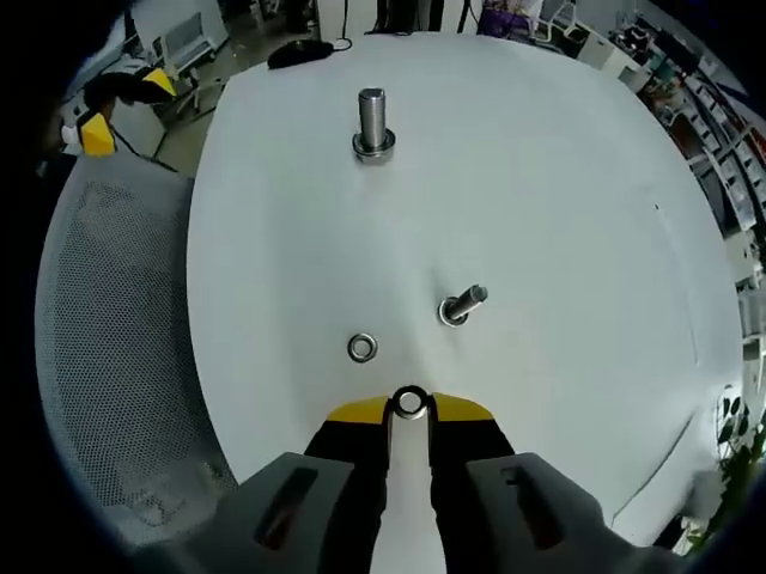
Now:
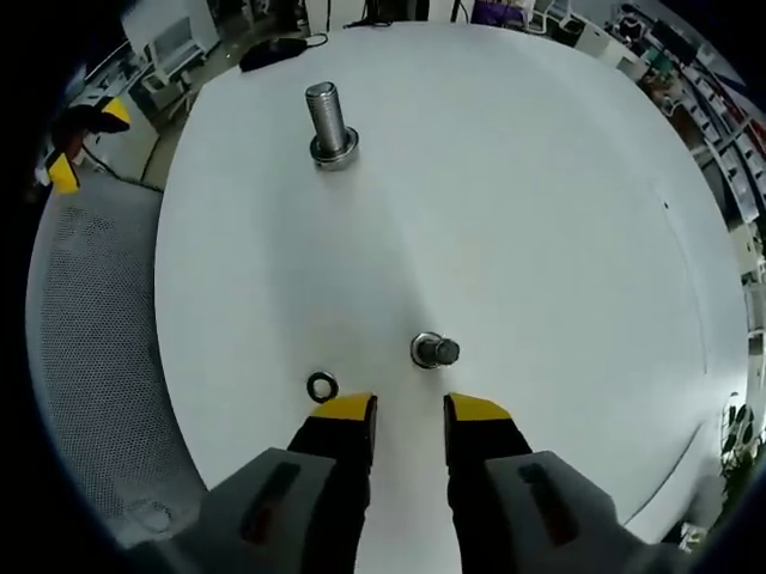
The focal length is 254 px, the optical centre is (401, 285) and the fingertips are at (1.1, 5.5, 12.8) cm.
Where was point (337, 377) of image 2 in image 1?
[375, 338]
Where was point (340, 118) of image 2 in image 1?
[383, 119]
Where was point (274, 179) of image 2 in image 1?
[315, 168]
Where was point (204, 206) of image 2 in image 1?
[241, 188]
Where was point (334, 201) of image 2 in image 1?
[371, 191]
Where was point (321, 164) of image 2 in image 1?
[361, 157]
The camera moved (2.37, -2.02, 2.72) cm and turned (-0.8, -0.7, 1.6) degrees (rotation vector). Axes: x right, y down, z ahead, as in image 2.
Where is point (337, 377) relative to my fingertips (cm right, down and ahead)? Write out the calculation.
Match in image 1: (375, 338)
Lens distortion: too large to triangulate
Depth by eye ≈ 13.6 cm
Right of the camera ≈ -3.7 cm
Down from the camera ≈ 5.3 cm
Offset = (right, down, depth) - fingertips = (-3.7, 5.3, 13.6) - (1.1, 5.5, 12.8) = (-4.8, -0.2, 0.8) cm
Would the fingertips close on that exact spot? maybe
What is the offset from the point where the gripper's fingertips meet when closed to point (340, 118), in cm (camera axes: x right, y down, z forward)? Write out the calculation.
Match in image 1: (383, 119)
Lens distortion: too large to triangulate
Depth by eye ≈ 13.4 cm
Right of the camera ≈ -3.9 cm
Down from the camera ≈ -10.8 cm
Offset = (right, down, depth) - fingertips = (-3.9, -10.8, 13.4) - (1.1, 5.5, 12.8) = (-5.0, -16.3, 0.6) cm
Would the fingertips close on that exact spot? no
